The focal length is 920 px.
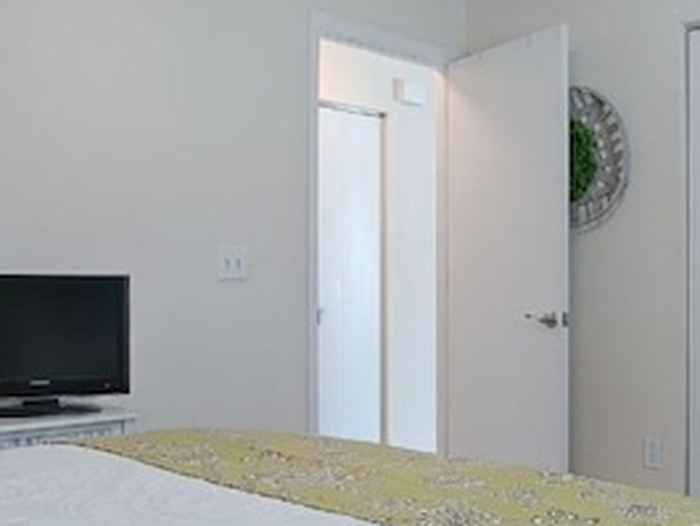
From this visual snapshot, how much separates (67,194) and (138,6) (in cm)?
70

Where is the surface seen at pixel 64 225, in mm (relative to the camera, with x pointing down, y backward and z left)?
(-107, -3124, 896)

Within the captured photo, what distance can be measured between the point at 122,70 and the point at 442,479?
2.17 meters

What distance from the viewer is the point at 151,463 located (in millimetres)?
1810

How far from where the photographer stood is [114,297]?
3.02 meters

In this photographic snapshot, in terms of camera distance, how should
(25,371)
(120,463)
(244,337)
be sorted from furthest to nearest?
1. (244,337)
2. (25,371)
3. (120,463)

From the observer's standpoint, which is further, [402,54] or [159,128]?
[402,54]

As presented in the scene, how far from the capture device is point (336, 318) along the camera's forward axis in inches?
201

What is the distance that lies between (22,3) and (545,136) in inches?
76.0

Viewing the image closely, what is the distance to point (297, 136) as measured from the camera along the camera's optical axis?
3712 millimetres

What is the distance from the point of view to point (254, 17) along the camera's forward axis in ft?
11.8

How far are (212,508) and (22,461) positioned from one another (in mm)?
606

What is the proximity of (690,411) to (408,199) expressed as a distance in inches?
94.9

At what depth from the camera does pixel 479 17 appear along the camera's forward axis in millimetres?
4315

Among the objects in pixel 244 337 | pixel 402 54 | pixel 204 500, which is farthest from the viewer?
pixel 402 54

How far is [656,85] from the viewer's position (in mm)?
3599

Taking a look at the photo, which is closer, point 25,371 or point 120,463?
point 120,463

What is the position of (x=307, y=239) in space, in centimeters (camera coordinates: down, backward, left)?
(-9, -371, 15)

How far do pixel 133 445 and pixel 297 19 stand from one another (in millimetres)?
2179

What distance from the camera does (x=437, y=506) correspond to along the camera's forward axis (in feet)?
4.56

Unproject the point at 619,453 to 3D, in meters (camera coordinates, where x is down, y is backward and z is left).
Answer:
(0.79, -3.66, -1.12)

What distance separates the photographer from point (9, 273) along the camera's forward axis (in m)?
2.96

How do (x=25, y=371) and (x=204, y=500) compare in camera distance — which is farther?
(x=25, y=371)
